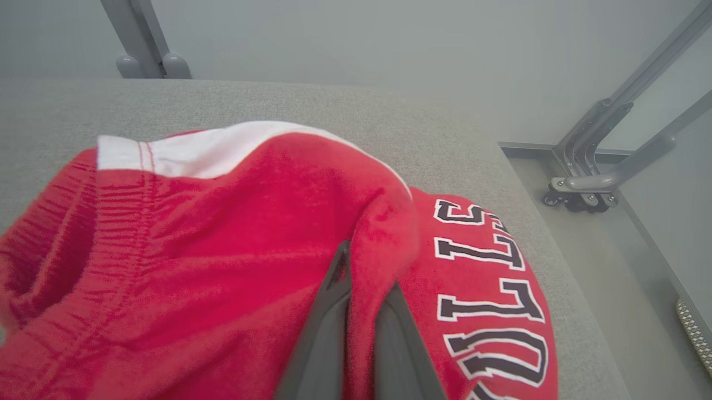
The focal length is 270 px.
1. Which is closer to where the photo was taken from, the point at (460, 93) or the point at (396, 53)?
The point at (396, 53)
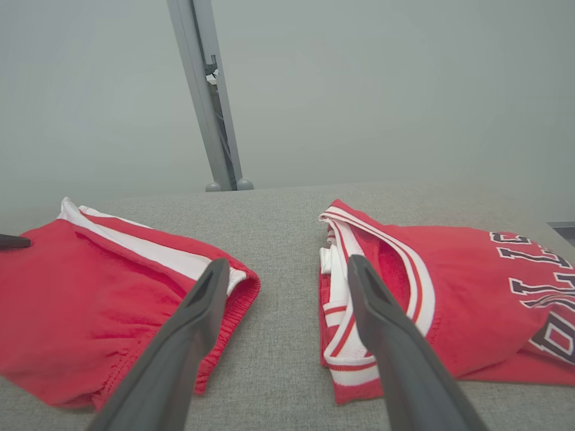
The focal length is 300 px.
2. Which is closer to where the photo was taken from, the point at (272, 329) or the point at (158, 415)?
The point at (158, 415)
